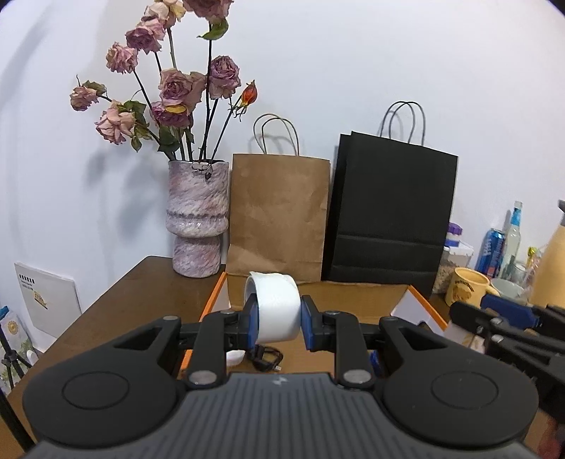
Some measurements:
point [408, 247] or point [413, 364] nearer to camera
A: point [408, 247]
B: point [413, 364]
B: point [413, 364]

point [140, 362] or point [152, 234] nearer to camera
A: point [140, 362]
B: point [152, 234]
A: point [140, 362]

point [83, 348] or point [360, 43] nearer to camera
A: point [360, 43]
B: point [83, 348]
B: point [83, 348]

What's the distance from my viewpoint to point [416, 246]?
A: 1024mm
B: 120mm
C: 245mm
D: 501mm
D: 501mm

